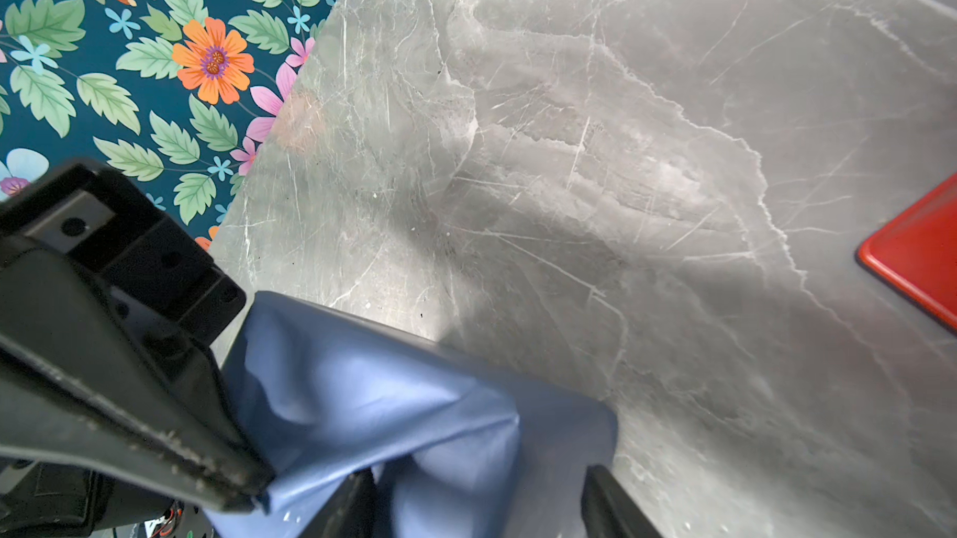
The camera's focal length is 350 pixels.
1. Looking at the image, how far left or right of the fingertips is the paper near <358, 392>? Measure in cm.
3.3 centimeters left to line up with the paper near <358, 392>.
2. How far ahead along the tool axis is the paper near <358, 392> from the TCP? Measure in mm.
The paper near <358, 392>: 15 millimeters.
